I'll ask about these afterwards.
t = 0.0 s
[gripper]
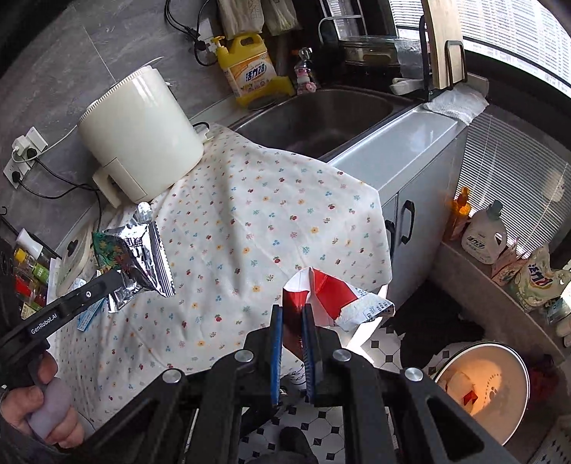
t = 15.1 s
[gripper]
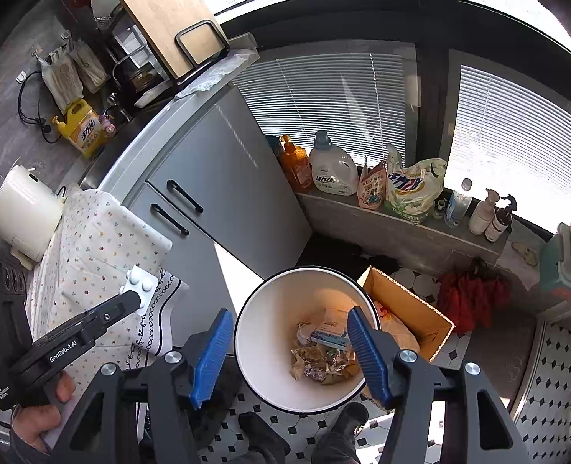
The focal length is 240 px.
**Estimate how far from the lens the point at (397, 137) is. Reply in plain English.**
59.6cm.

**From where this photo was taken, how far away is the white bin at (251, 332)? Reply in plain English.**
40.0cm or so.

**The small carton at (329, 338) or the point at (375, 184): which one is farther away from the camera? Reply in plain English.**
My answer is the point at (375, 184).

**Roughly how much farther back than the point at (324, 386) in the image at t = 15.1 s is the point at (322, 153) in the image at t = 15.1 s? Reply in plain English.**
The point at (322, 153) in the image at t = 15.1 s sits 28.2cm further back.

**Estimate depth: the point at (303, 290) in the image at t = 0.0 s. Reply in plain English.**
The point at (303, 290) in the image at t = 0.0 s sits about 12.6cm away.

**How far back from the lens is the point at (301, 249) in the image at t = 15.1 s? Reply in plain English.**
Roughly 107.4cm from the viewpoint.

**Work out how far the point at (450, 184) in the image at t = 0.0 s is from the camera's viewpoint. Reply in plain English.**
48.3cm.

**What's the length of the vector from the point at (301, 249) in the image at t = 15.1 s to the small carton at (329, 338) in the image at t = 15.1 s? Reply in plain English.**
Roughly 60.8cm in a straight line.

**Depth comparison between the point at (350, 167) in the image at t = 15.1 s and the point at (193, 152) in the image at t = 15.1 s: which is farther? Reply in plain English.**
I'd go with the point at (350, 167) in the image at t = 15.1 s.

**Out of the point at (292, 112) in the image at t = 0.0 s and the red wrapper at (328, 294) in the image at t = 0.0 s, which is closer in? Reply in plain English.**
the red wrapper at (328, 294) in the image at t = 0.0 s

